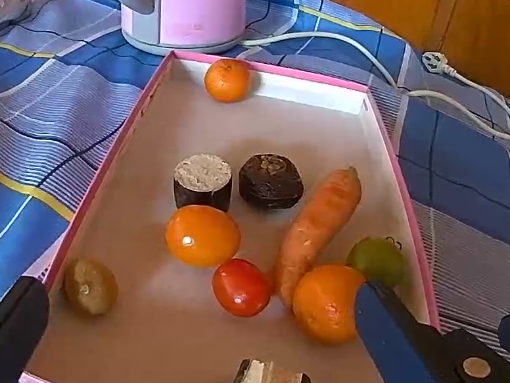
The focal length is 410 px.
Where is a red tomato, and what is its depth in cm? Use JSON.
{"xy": [242, 287], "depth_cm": 18.3}
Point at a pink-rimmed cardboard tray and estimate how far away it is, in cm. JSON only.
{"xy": [158, 361], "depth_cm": 17.0}
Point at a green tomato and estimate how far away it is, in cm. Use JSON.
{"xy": [376, 257], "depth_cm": 19.5}
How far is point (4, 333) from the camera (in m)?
0.079
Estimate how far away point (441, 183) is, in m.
0.301
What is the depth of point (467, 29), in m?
0.449
